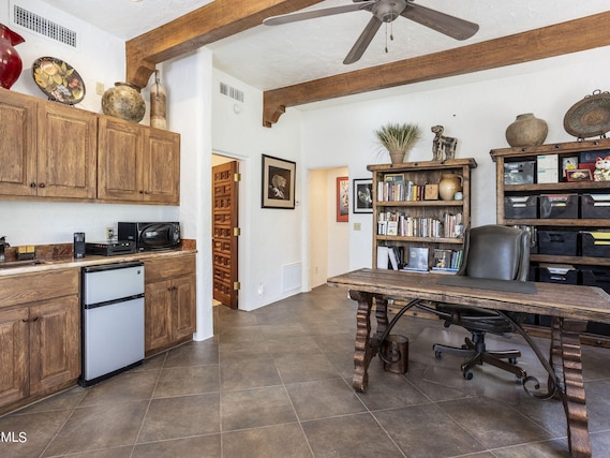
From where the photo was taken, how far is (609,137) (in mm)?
3514

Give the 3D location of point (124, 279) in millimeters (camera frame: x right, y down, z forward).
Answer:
(-1415, 395, 2585)

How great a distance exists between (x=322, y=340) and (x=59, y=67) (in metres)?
3.34

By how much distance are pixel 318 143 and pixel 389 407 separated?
4.09m

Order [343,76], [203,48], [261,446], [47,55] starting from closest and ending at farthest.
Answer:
[261,446]
[47,55]
[203,48]
[343,76]

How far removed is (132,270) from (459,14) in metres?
3.45

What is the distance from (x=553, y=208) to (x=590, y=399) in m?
1.99

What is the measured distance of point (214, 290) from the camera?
5010 mm

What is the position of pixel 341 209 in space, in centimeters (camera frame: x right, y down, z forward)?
(65, -35, 616)

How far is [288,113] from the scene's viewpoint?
5.22 meters

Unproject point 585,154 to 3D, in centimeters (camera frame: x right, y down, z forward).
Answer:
(286, -76, 355)

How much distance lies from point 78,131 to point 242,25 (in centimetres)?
152

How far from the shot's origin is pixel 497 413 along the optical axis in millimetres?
2185

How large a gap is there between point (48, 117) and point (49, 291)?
1244mm

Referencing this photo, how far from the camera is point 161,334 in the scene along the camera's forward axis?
2963mm

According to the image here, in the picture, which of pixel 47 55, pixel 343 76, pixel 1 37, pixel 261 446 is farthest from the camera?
pixel 343 76

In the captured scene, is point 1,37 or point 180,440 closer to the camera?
point 180,440

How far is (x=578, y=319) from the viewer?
1837 millimetres

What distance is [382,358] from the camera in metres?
2.72

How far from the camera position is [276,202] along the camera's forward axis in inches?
192

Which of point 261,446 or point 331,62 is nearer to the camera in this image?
point 261,446

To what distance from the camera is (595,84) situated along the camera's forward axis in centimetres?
374

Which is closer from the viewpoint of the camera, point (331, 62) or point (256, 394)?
point (256, 394)
